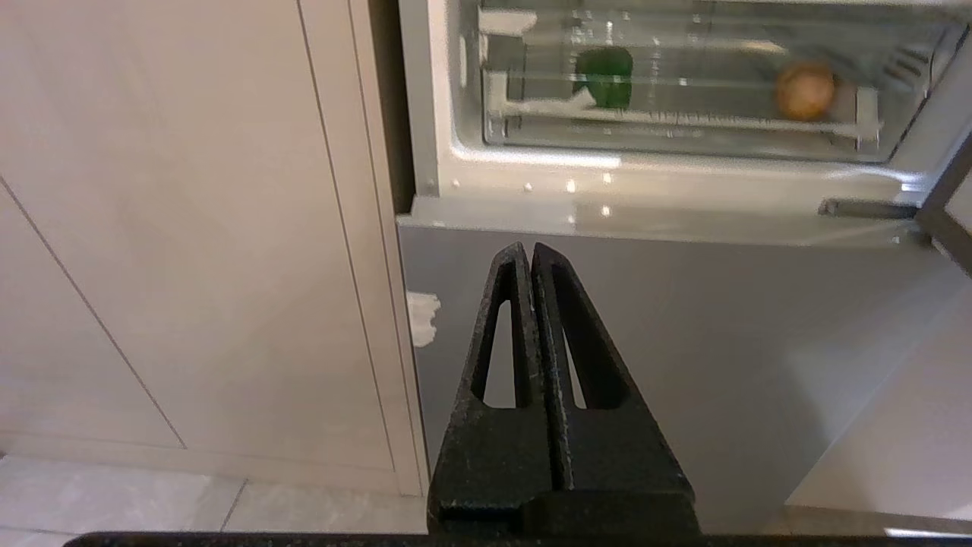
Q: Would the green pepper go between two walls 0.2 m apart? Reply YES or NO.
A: YES.
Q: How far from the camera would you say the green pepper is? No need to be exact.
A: 0.56 m.
